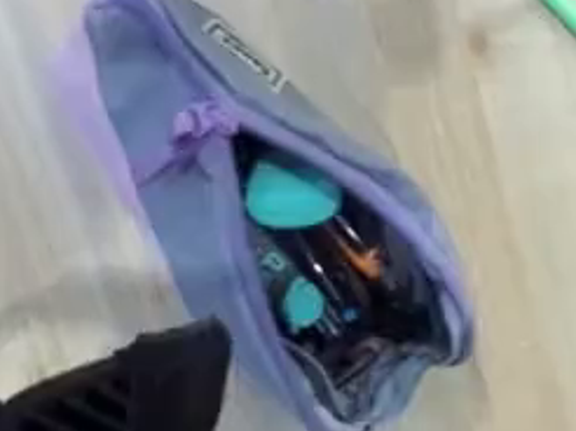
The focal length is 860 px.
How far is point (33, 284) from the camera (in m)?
0.39
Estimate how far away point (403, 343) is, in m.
0.40
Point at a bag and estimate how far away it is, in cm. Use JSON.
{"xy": [202, 127], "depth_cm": 31.2}
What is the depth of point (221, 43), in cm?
34.1
